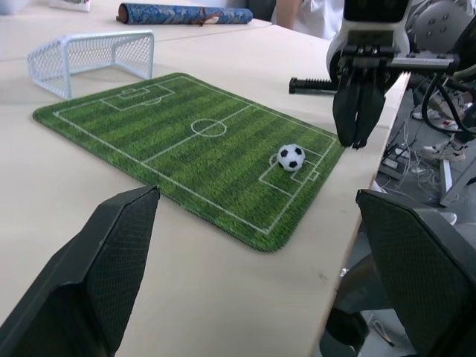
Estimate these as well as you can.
What does the tiny black-and-white soccer ball @ x=291, y=157 measure across? A rough figure will do. Reply in plain English. Looks like 23 mm.
